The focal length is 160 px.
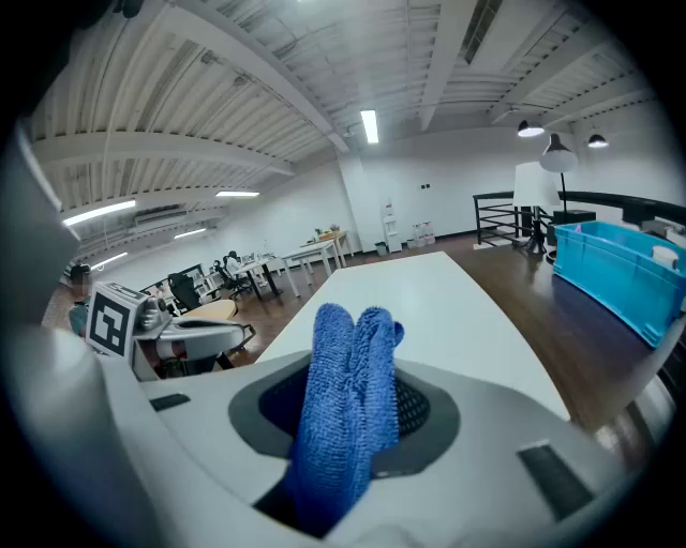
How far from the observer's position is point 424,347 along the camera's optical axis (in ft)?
0.93

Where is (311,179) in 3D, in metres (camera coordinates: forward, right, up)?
(3.948, -0.900, 2.492)

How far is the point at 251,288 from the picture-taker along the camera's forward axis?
4.30 m

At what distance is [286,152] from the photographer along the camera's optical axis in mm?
3246

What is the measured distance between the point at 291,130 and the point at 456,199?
12.714 feet

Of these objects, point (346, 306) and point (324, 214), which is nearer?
point (346, 306)

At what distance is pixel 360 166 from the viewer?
11.374 ft

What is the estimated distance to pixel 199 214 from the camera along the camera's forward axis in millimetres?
3975

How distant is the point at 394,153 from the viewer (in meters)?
3.21

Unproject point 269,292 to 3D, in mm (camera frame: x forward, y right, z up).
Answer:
(3565, -1764, -495)

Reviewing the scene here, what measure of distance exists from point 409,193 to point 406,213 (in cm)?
49.5

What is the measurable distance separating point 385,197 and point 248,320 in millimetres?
3910

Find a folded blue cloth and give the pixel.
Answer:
(349, 412)

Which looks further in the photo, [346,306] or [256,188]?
[256,188]

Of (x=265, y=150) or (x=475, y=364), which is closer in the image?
(x=475, y=364)

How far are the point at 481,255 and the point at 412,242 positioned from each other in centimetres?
335.3

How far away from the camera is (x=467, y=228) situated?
331.7 centimetres

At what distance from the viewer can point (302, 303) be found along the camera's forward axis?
8.517 feet
